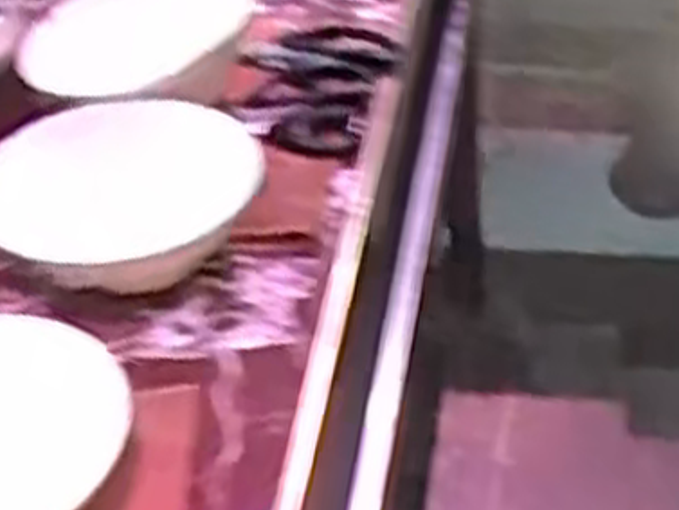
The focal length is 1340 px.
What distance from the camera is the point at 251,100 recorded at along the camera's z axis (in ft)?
3.465

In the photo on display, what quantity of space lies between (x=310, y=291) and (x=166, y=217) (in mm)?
124

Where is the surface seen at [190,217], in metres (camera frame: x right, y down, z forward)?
(-0.103, -0.025, 0.961)

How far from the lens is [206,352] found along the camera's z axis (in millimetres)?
860

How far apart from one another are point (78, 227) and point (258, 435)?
23.1cm

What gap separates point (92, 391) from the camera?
0.774m

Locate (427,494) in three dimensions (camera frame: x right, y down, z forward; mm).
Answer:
(116, 317, 1754)

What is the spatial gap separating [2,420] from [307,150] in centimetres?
35.0

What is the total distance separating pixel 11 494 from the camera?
74.0cm

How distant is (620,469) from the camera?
175.7 cm

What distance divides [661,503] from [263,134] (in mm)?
941

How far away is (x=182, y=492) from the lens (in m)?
0.767

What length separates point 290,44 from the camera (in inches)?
43.87

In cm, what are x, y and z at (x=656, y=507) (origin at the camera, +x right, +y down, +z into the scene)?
(41.8, 33.3, 172.0)

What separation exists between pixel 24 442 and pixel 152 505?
0.251 ft

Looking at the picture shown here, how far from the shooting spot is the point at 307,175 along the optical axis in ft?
3.280

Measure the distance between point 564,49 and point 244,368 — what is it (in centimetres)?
197.2

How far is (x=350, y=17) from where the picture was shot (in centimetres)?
116.0
